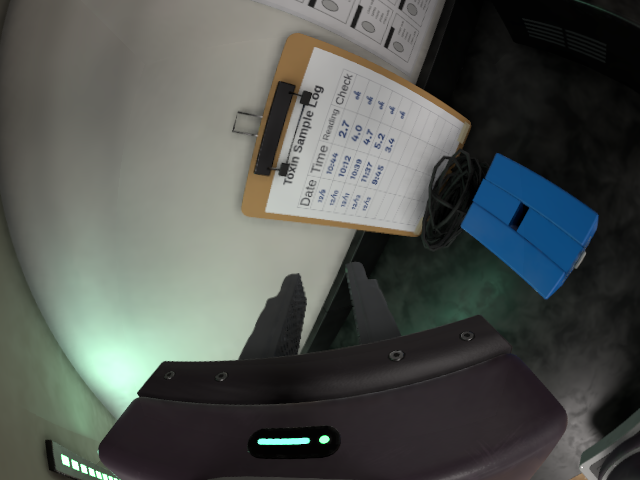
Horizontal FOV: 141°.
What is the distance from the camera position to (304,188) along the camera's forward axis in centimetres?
32.3

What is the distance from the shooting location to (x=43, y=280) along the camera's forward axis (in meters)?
0.20

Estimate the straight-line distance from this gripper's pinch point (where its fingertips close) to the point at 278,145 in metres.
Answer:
0.18

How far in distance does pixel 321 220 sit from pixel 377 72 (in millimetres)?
211

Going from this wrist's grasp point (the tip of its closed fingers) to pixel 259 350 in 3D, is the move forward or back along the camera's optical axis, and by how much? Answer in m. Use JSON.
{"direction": "back", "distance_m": 0.089}

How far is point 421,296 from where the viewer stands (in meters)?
0.45

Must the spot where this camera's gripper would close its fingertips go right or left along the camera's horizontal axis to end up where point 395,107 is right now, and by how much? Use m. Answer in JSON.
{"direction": "right", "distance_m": 0.093}

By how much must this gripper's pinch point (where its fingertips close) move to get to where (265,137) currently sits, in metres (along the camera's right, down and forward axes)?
(-0.064, -0.143, 0.082)

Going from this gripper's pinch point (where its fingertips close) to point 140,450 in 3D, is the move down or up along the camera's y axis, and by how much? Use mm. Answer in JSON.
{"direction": "down", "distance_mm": 18}

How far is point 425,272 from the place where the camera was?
17.58 inches

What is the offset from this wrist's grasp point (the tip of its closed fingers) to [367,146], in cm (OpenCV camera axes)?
(5.7, -15.2, 13.4)

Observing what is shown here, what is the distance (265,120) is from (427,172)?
257 mm

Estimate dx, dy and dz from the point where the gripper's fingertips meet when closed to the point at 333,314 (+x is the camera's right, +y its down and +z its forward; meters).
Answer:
(0.027, 0.138, 0.390)

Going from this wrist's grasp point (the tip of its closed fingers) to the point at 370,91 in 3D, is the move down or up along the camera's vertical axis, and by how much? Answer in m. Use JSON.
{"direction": "up", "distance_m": 0.210}

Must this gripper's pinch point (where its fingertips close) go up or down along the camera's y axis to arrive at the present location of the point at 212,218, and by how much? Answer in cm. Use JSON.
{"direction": "up", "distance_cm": 5.8}

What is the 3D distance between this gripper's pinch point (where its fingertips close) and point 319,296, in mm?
366

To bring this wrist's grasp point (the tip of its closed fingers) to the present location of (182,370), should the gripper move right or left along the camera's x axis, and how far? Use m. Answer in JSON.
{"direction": "left", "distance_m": 0.049}

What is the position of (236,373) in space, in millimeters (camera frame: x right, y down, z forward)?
(-24, 39, 67)

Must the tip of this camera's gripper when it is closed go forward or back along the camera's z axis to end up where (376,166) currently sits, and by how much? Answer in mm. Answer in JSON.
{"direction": "forward", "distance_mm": 156}

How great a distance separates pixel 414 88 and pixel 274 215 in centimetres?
25.3
